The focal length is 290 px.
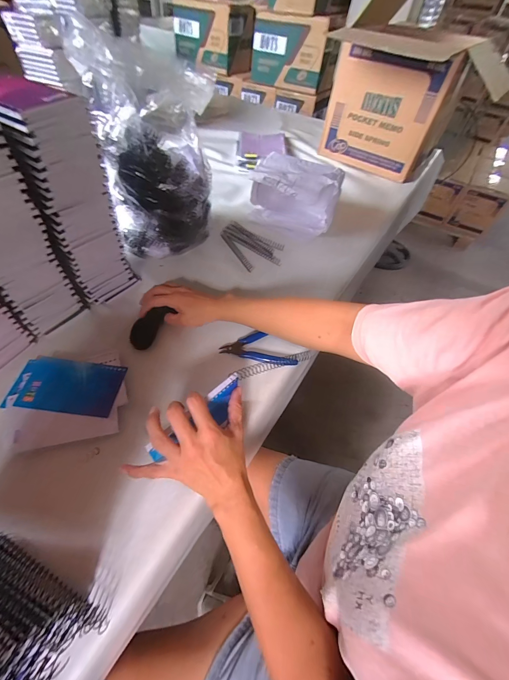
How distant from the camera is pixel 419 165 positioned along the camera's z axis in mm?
921

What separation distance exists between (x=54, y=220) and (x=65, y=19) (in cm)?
74.1

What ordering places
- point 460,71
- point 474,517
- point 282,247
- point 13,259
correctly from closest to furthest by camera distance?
point 474,517, point 13,259, point 282,247, point 460,71

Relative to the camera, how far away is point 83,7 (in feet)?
2.268

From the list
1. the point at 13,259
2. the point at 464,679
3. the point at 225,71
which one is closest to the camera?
the point at 464,679

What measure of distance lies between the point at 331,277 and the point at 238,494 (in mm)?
458

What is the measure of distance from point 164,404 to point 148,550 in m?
0.172

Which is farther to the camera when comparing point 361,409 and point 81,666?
point 361,409

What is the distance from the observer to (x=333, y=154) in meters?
0.951

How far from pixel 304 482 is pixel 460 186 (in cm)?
222.2

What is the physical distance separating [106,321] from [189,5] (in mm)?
1974

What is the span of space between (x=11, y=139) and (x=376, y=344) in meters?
0.476

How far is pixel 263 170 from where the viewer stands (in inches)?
24.12

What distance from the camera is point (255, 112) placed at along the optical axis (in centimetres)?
117.7

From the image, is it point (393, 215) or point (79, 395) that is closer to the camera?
point (79, 395)

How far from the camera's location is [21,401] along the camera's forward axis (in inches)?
14.35

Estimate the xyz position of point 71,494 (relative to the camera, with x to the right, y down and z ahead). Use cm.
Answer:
(-21.6, 18.3, 32.4)

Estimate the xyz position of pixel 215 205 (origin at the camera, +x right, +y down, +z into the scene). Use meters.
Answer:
(-0.102, -0.339, 0.740)

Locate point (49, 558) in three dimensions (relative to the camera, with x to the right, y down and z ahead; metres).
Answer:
(-0.213, 0.227, 0.281)

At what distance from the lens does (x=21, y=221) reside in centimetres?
35.0

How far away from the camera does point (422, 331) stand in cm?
28.7

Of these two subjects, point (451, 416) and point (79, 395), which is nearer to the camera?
point (451, 416)

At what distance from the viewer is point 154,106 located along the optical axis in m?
0.489
